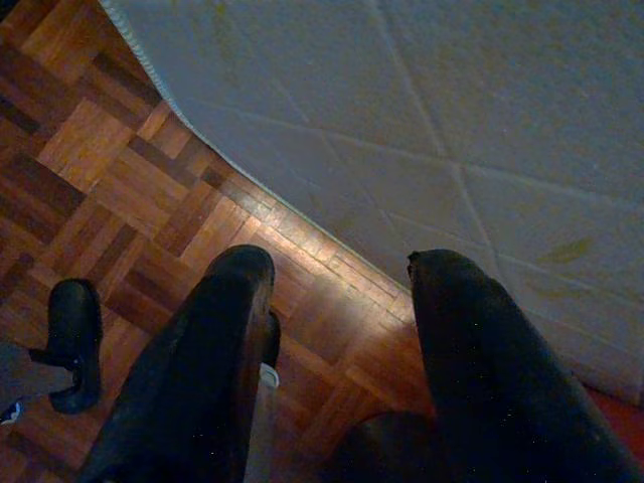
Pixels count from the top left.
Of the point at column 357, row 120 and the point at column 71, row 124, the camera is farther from the point at column 71, row 124.
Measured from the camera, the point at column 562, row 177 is 14.2 cm away.
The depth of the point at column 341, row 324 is 66.9 cm.
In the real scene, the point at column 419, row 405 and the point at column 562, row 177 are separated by 62.2 cm, point to point.
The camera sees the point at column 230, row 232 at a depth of 65.0 cm.
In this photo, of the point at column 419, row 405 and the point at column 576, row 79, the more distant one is the point at column 419, row 405.
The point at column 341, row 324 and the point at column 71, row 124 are 52.6 cm apart.
